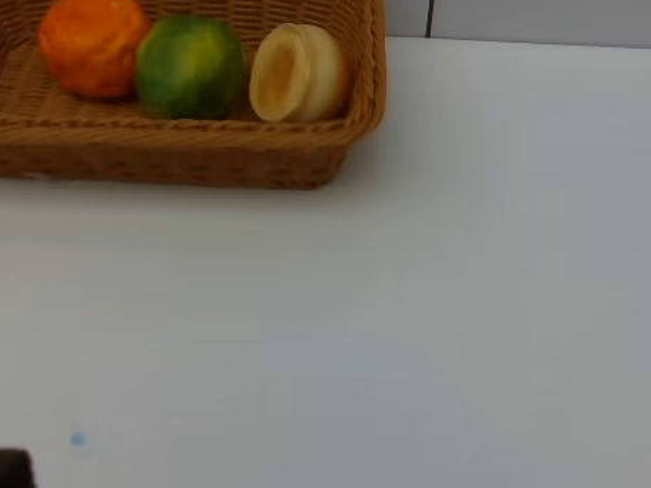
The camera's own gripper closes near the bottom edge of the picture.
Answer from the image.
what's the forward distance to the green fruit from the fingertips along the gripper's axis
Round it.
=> 44 cm
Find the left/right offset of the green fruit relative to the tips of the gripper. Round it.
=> 10 cm left
